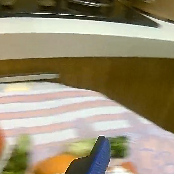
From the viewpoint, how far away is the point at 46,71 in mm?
410

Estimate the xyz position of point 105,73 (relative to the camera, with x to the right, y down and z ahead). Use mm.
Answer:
(43, -30, 473)

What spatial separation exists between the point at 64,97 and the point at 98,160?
278 millimetres

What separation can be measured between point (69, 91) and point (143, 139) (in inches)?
6.25

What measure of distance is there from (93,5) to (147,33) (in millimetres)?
202

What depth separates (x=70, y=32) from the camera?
0.37 meters

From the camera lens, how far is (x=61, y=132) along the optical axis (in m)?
0.31

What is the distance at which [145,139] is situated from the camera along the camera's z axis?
326 millimetres

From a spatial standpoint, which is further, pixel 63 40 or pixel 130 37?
pixel 130 37

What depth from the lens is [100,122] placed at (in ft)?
1.11

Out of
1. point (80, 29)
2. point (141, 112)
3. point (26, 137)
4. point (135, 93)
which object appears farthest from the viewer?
point (141, 112)

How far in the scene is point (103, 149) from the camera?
0.353 feet

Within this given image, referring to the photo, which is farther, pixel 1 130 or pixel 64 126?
pixel 64 126

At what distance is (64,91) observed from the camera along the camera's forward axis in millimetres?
383

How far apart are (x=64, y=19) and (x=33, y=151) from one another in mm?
274

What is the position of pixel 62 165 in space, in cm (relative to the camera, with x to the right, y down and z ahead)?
(-3.3, 8.9, 22.6)

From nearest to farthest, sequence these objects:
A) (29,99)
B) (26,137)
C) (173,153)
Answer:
(26,137)
(173,153)
(29,99)

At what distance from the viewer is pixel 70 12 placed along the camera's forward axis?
0.46m

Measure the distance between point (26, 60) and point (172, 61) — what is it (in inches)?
14.86

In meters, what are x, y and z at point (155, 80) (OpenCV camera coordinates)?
(0.191, -0.017, 0.548)

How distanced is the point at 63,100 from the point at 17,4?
26.6cm

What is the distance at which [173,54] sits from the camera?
0.49 m

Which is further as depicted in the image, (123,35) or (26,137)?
(123,35)
